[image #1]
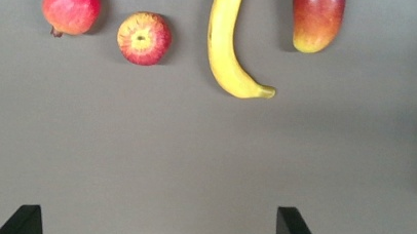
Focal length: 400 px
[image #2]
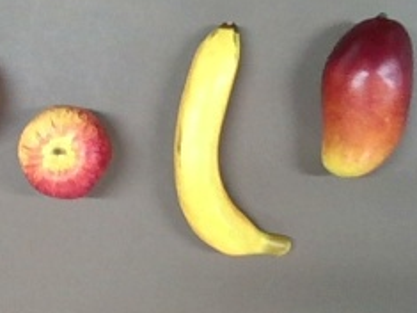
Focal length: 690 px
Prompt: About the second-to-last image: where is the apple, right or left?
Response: left

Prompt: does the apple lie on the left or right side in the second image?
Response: left

